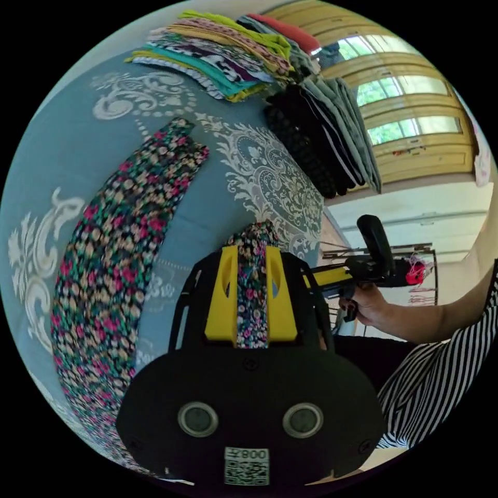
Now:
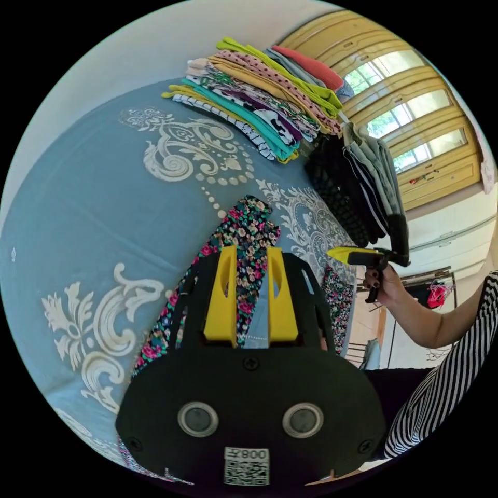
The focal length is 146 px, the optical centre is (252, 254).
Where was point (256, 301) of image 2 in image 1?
[169, 219]
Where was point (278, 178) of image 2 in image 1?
[225, 114]
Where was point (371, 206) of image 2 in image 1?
[336, 150]
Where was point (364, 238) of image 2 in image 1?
[330, 188]
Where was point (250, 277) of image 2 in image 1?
[167, 194]
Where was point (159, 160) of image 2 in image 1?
[105, 106]
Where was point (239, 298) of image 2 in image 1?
[151, 214]
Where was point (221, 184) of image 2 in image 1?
[155, 116]
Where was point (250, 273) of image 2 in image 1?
[168, 190]
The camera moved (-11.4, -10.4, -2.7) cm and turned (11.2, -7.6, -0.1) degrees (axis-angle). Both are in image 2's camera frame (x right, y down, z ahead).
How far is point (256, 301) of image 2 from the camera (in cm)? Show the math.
Same point in image 1: (169, 219)
Lens distortion: too large to triangulate
Depth by eye ≈ 26.6 cm
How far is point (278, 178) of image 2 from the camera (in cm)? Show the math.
Same point in image 1: (225, 114)
Lens distortion: too large to triangulate
Depth by eye ≈ 40.2 cm
